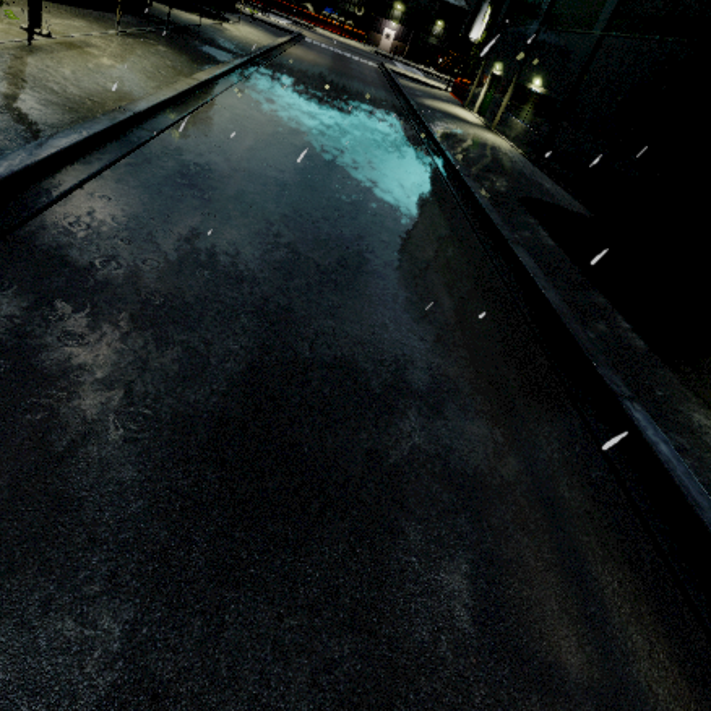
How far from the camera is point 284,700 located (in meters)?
2.64

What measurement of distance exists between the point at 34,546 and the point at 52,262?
3.25m

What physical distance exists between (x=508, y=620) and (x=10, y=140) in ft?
29.3

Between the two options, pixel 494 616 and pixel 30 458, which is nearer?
pixel 30 458

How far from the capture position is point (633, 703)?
11.0 feet

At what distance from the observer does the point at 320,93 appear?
20.5 metres

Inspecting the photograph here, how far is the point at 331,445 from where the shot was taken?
4.31m

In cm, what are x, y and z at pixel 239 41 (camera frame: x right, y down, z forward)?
(-607, -1622, 2660)

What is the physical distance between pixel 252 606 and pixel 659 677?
2806 millimetres

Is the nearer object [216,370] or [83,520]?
[83,520]

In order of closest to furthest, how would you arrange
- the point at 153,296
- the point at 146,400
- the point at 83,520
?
the point at 83,520
the point at 146,400
the point at 153,296

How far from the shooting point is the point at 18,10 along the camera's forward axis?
13.8 metres

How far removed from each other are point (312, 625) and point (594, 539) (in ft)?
8.94

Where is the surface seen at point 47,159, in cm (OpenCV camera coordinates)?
(-390, -247, 637)

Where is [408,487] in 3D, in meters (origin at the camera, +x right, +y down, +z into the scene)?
(0.41, 1.07, 4.22)

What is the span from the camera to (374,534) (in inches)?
146

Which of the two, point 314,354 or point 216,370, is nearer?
point 216,370

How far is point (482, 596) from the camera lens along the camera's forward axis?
3614mm

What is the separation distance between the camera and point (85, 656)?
8.09ft

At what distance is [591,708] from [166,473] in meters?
3.06

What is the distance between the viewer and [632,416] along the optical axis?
19.7 feet

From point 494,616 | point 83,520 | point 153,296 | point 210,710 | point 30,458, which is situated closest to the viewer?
point 210,710

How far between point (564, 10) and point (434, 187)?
1848 centimetres
